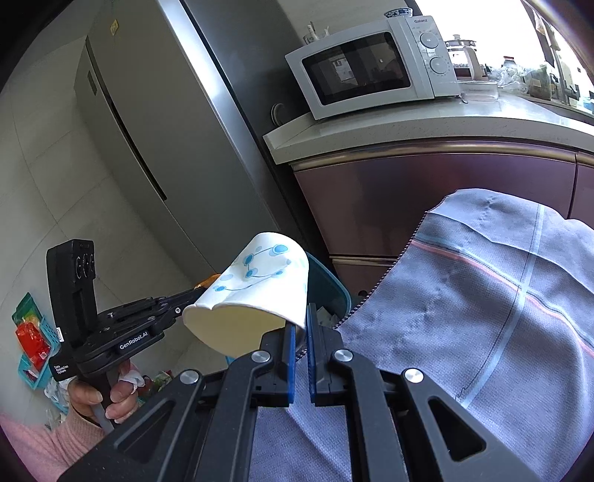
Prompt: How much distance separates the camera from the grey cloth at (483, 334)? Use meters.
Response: 0.121

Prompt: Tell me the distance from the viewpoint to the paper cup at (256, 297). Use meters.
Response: 0.116

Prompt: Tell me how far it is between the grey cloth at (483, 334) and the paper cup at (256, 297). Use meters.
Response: 0.164

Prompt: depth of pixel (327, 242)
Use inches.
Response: 27.5

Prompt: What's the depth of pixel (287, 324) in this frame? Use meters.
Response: 0.104

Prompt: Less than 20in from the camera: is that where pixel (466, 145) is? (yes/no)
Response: yes

